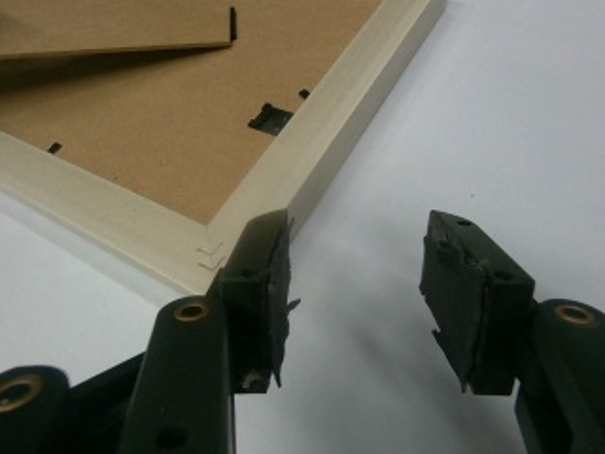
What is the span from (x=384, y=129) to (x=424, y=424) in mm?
120

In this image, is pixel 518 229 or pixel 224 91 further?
pixel 224 91

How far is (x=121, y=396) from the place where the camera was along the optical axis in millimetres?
65

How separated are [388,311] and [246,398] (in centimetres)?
5.4

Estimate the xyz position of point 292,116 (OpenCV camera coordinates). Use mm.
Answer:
(-4, -48, 179)

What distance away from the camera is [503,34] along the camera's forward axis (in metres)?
0.202

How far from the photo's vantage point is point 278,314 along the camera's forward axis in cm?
8.1

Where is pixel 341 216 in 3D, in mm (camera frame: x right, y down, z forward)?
(16, -4, 162)

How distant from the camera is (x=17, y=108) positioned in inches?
8.73

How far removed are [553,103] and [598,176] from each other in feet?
0.137

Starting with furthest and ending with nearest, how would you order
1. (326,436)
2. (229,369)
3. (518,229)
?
(518,229) > (326,436) > (229,369)

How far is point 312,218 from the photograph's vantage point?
164mm

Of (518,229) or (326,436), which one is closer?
(326,436)

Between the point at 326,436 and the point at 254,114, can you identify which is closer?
the point at 326,436

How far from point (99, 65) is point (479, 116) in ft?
0.653

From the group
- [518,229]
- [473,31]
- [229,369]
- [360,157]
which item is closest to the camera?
[229,369]

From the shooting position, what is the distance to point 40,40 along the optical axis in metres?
0.197

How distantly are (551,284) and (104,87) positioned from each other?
0.729 ft

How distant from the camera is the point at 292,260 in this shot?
0.156m

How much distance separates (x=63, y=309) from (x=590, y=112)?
22.9cm

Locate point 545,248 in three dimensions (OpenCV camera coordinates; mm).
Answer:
(85, 8, 139)

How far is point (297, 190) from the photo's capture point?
0.147 metres

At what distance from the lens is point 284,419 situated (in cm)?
12.6
